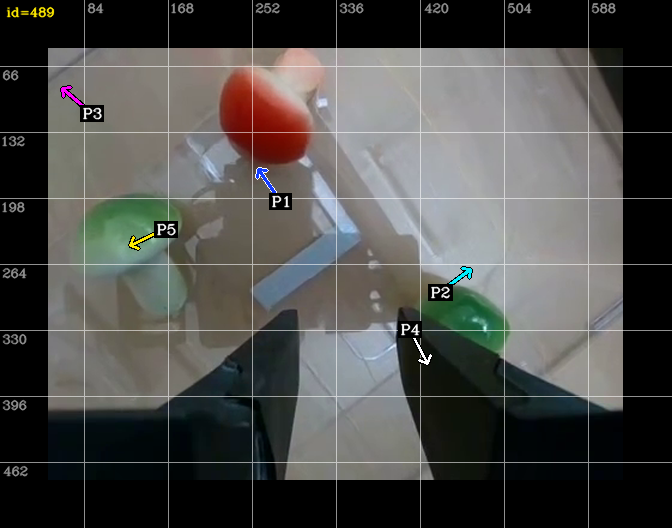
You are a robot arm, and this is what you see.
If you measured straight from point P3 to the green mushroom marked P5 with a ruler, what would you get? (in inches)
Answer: 2.3
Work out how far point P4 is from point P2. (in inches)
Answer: 2.6
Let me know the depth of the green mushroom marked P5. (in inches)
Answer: 3.6
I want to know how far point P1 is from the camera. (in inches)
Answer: 4.8
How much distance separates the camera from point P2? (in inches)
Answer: 5.6
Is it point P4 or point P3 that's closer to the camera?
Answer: point P4
